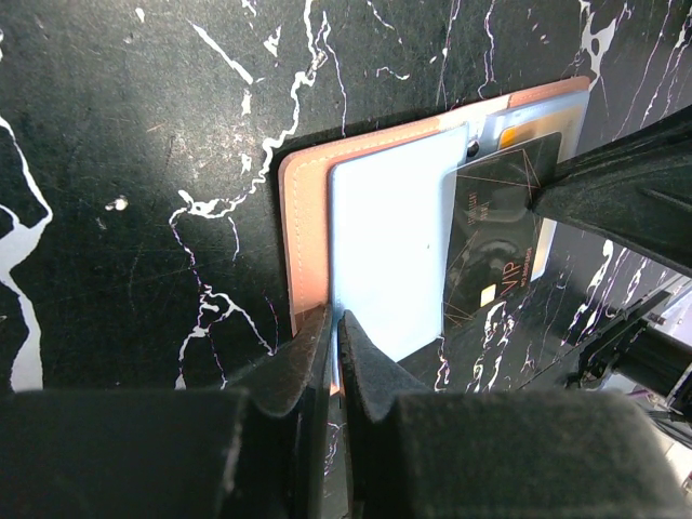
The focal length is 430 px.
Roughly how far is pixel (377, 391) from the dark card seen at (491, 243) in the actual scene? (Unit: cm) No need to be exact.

around 12cm

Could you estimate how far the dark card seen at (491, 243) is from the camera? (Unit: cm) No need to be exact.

around 18cm

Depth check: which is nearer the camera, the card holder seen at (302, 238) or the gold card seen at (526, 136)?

the card holder

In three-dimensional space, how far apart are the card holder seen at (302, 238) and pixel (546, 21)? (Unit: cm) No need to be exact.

around 12cm

